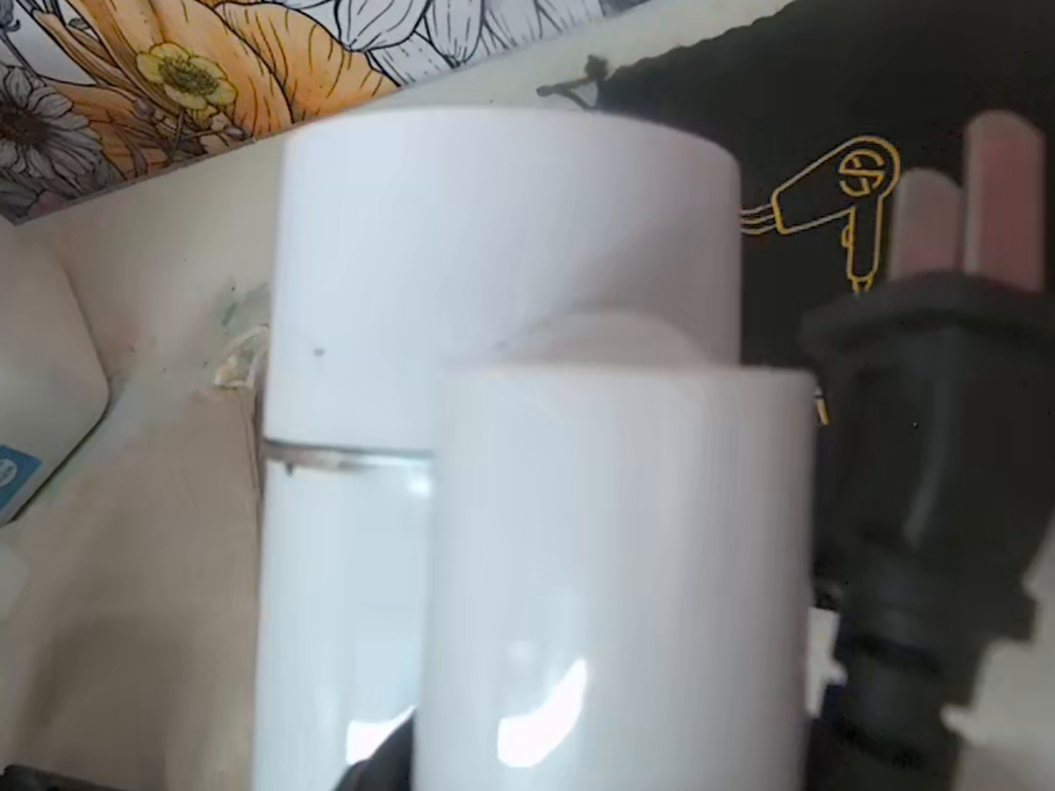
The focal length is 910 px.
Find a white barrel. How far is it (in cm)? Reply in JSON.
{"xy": [612, 704], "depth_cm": 6.7}
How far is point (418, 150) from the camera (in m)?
0.088
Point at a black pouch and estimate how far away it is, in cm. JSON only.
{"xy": [839, 93], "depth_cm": 37.3}
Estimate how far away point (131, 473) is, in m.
0.500
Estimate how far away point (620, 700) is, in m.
0.067
